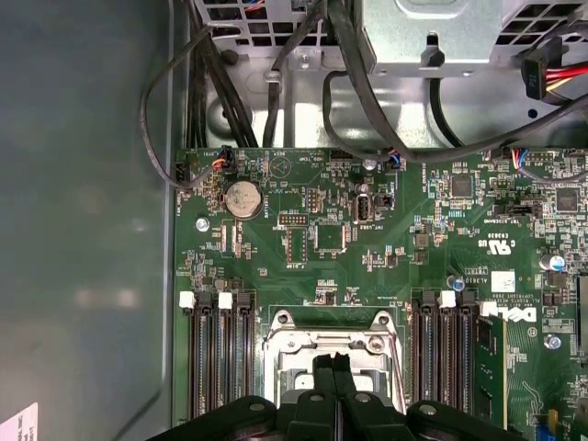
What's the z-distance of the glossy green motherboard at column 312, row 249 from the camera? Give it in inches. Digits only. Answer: 8.1
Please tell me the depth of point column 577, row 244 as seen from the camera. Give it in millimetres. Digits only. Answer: 200
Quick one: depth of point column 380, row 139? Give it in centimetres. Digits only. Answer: 21.9
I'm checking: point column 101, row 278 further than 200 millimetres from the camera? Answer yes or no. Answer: No.
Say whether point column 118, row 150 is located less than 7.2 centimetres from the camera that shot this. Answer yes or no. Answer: No.
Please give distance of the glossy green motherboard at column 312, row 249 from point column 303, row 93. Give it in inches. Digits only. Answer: 3.8
